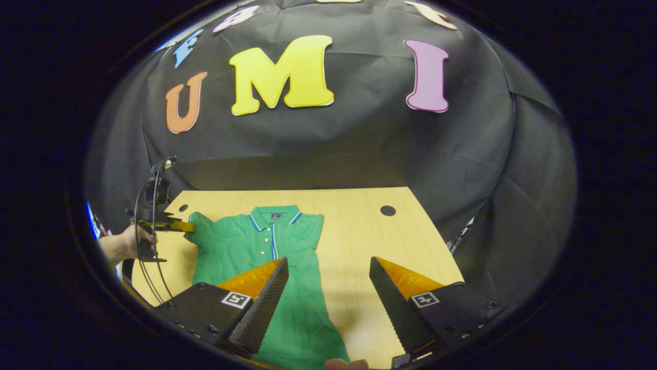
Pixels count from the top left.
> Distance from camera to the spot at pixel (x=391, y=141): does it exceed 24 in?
Nope
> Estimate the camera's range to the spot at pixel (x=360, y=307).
About 258 mm.
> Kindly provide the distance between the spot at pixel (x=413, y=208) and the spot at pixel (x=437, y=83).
They're about 492 mm apart.
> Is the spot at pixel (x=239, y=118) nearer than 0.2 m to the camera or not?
Nope
